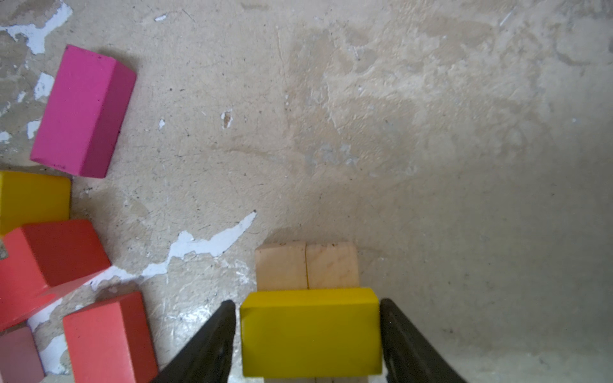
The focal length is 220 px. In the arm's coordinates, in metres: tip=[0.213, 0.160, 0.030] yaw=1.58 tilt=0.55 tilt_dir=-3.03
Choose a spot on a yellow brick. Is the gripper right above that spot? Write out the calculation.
Yellow brick: at (311, 332)
Going straight down, the gripper lands at: (303, 313)
Gap right in the image ~ 0.003 m
Gap up in the image ~ -0.002 m
Image right, in the arm's axes = (cos(yaw), sin(yaw)) = (cos(1.58), sin(1.58)) = (-0.009, 1.000)
Image up, in the arm's axes = (-sin(yaw), cos(yaw)) = (-1.000, -0.009)
Move = gap right * image right + gap up * image up = 0.003 * (-0.009, 1.000) + (-0.002) * (-1.000, -0.009) = (0.002, 0.003) m
Target = tip + move = (0.213, 0.160) + (0.002, 0.003) = (0.215, 0.163) m
Distance to move = sqrt(0.002**2 + 0.003**2) = 0.004 m
Lined up (within 0.02 m)? 0.004 < 0.02, so yes
